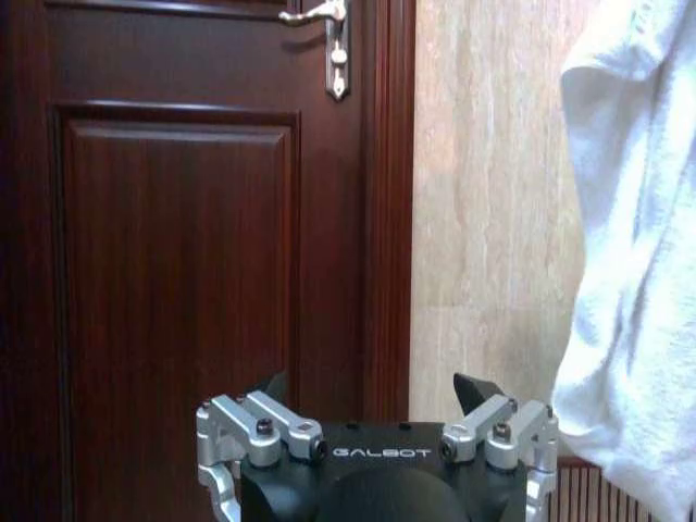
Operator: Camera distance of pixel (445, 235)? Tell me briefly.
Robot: It's about 59.7 cm away.
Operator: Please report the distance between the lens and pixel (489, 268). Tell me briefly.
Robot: Somewhere near 60.5 cm.
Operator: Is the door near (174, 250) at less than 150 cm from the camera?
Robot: yes
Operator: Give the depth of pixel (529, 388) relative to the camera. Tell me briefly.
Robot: It's about 61.9 cm away.
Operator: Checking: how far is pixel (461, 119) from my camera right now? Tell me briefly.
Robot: Approximately 59.2 cm.
